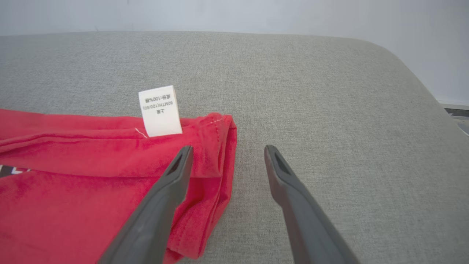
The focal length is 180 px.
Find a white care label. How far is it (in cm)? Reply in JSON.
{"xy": [158, 103], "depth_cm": 12.1}
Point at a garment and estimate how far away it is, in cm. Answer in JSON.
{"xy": [92, 162], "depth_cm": 13.3}
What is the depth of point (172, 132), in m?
0.133
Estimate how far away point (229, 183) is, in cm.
13.6
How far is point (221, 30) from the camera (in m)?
0.474
